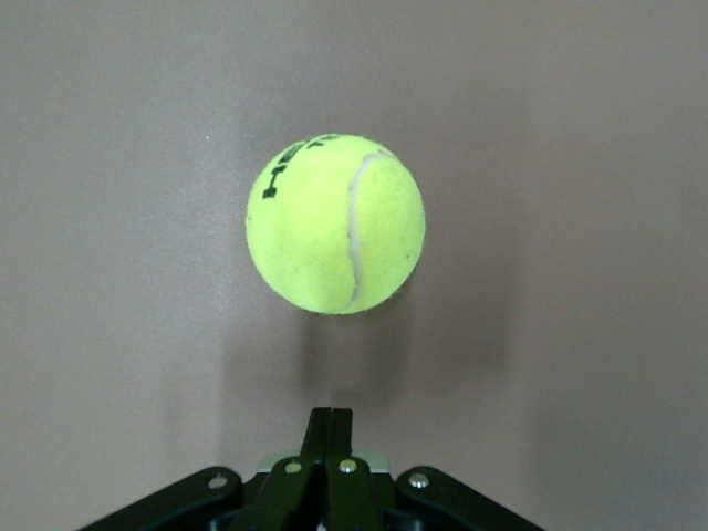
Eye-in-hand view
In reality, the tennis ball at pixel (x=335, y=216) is 63 millimetres wide.
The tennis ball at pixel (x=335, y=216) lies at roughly 134 millimetres from the camera.
